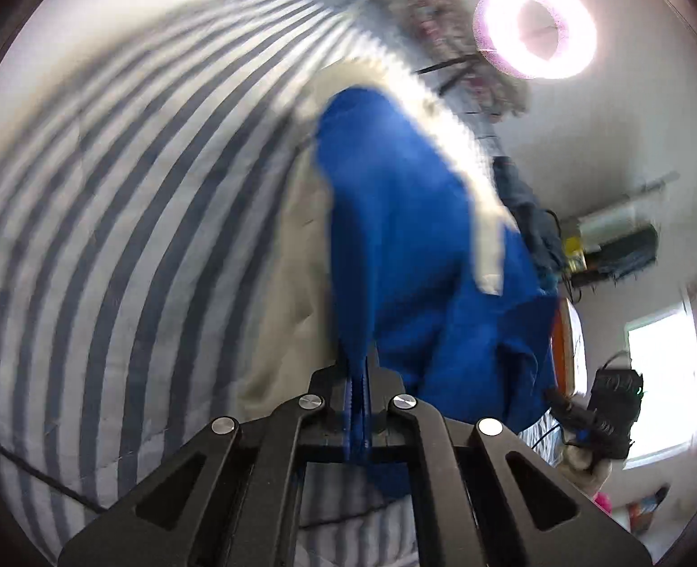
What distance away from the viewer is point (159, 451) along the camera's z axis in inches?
3.48

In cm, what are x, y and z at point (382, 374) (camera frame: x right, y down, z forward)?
(1.2, 3.2, 9.5)

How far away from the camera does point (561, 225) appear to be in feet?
5.599

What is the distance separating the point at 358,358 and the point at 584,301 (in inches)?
143.49

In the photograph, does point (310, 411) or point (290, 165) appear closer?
point (310, 411)

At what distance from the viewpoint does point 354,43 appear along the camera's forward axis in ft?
1.068

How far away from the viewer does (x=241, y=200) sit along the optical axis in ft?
0.490

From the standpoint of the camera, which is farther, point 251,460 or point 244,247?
point 244,247

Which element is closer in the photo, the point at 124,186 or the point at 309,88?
the point at 124,186

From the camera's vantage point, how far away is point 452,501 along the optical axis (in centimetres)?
4.1

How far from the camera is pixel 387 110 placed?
5.22 inches

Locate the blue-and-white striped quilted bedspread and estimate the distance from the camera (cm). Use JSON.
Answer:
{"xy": [127, 218], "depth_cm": 10.4}

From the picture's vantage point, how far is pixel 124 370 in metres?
0.090

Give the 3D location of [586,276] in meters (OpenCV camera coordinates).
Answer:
(2.336, -0.048, 1.972)

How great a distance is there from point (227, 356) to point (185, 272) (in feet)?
0.154

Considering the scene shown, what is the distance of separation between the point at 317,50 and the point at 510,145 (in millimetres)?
1896

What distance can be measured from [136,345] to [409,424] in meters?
0.117

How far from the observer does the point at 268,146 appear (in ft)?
0.559
